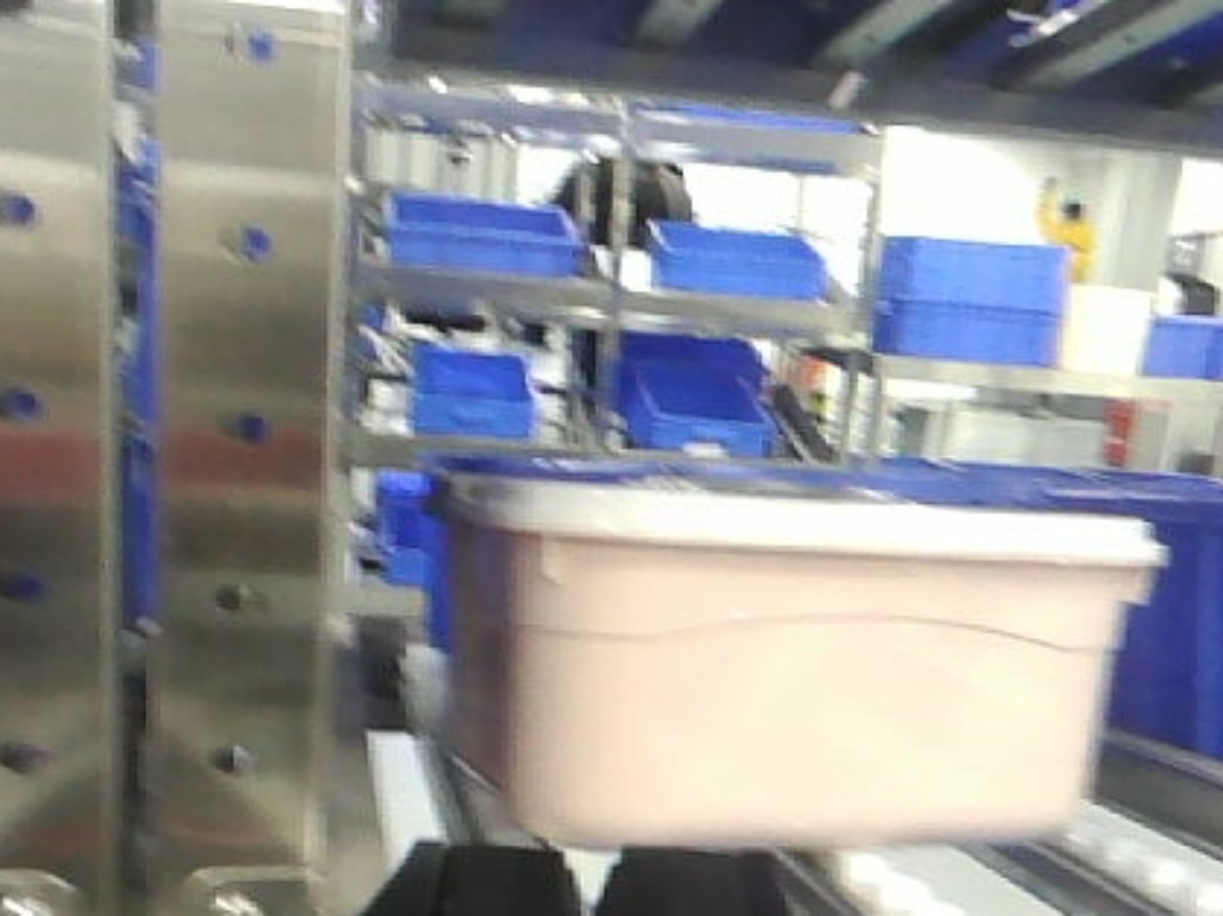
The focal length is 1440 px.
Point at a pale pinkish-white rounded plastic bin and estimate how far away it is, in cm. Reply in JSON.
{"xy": [696, 669], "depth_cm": 58.8}
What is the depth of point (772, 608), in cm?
59.0
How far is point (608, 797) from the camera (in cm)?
59.2
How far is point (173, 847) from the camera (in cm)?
42.8
